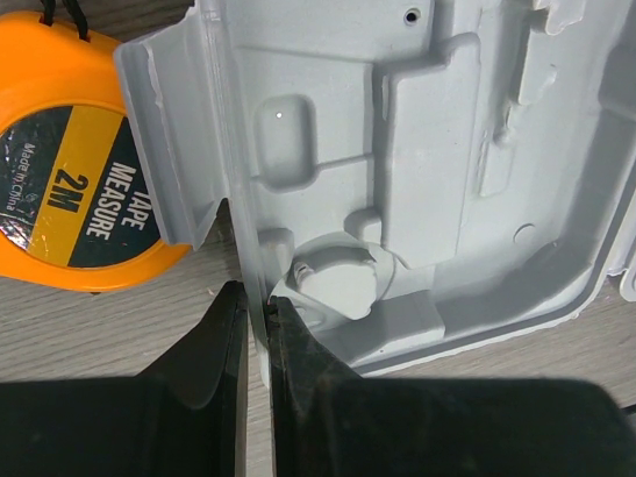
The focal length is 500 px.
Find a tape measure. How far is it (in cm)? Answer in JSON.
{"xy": [42, 209], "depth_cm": 11.1}
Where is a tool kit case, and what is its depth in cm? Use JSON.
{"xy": [463, 123], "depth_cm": 12.5}
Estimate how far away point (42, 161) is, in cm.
10.5
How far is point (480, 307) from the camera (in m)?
0.174
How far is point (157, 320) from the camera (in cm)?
16.5
